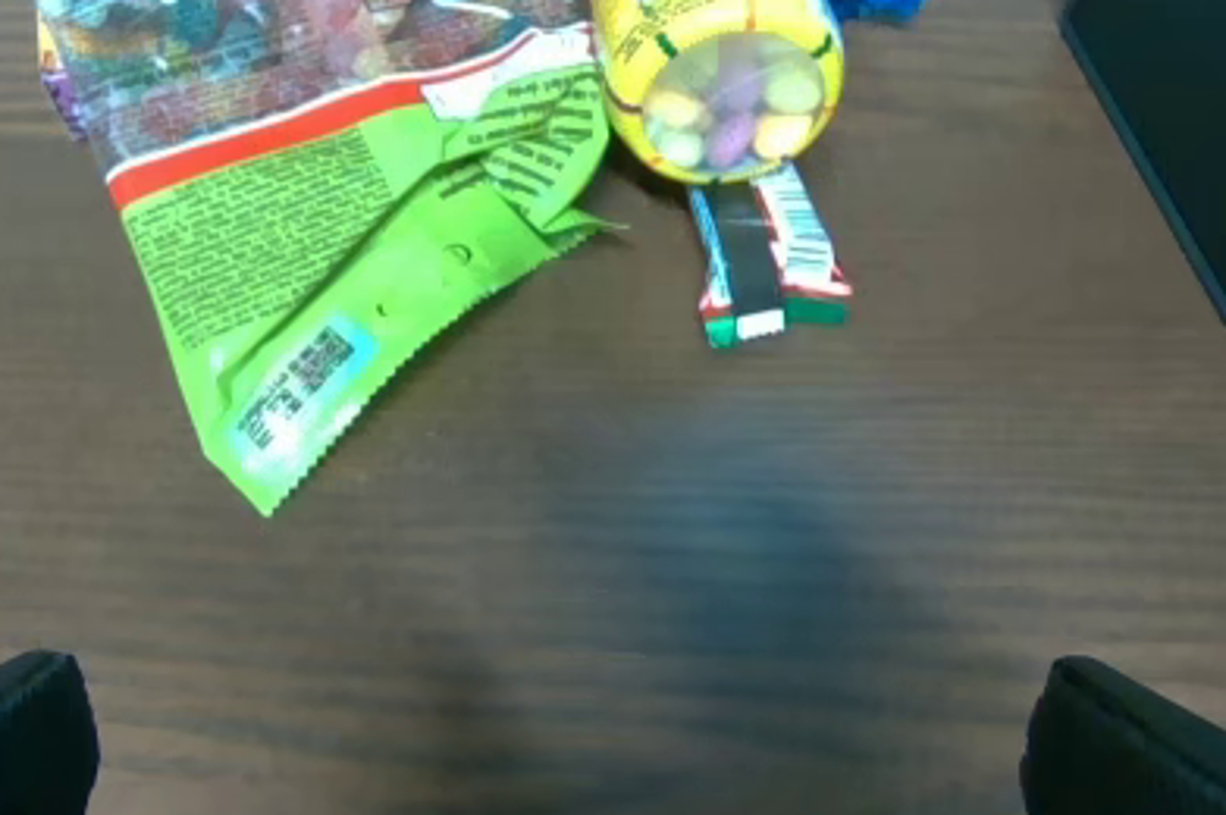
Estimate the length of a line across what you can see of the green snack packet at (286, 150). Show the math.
Real size ≈ 12.2 cm
Opposite edges: (124, 212), (587, 36)
Size in pixels = √((587 − 124)² + (212 − 36)²) = 495 px
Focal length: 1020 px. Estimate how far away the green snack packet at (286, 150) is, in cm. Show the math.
Depth = focal length × real size / size in pixels = 1020 × 12.2 / 495 = 25.1 cm
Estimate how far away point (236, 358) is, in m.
0.232
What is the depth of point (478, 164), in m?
0.255
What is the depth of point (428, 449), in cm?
23.9
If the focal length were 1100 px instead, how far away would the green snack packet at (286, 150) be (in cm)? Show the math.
Depth = focal length × real size / size in pixels = 1100 × 12.2 / 495 = 27.1 cm
